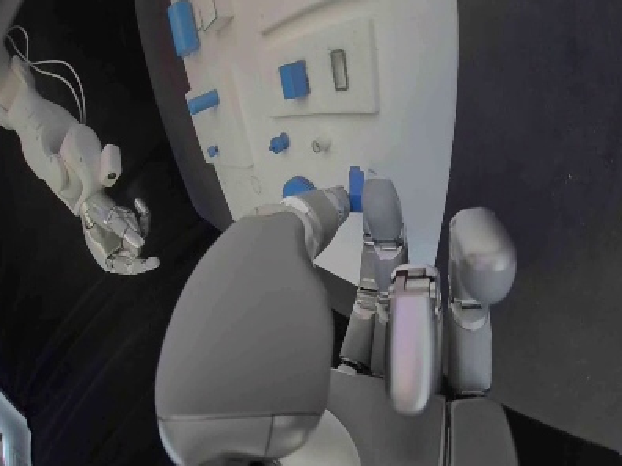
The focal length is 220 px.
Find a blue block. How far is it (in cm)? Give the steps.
Pixel: (296, 83)
Opposite edges: (292, 64), (297, 98)
Apparent size = sqrt((297 - 292)**2 + (98 - 64)**2) = 34 px
True size ~ 2.2 cm
Distance from the camera = focal length * true size / apparent size = 220 * 2.2 / 34 = 14.2 cm
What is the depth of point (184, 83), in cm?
28.0
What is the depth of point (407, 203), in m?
0.162
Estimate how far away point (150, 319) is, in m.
0.711
